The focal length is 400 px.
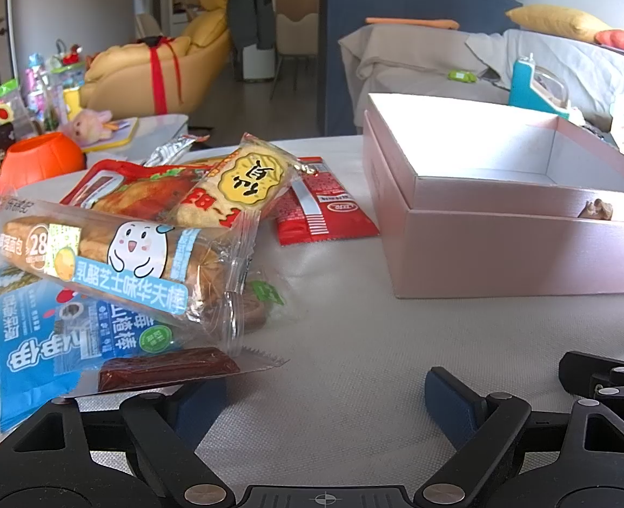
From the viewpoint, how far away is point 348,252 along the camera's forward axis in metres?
0.240

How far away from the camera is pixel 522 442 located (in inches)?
3.07

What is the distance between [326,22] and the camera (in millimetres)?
1685

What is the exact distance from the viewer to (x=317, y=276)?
8.68 inches

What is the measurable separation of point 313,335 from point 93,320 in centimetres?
10.4

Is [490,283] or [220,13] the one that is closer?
[490,283]

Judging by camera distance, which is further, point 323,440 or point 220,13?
point 220,13

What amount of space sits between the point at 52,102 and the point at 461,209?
3340 mm

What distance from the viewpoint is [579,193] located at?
17.1cm

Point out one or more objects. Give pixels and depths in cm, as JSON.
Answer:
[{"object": "blue snack packet", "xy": [47, 350], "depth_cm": 15.1}, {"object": "bread pack", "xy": [117, 263], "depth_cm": 15.8}]

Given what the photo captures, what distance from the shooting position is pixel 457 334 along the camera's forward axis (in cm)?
18.2

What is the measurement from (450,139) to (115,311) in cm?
30.7

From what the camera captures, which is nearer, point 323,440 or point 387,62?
point 323,440

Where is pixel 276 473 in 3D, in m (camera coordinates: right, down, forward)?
(-0.013, 0.075, 0.124)

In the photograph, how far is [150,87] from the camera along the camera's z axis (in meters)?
1.543

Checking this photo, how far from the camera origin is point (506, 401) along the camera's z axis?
0.291 ft

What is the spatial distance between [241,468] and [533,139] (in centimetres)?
37.5

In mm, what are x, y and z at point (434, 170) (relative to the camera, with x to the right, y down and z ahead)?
(107, -74, 339)
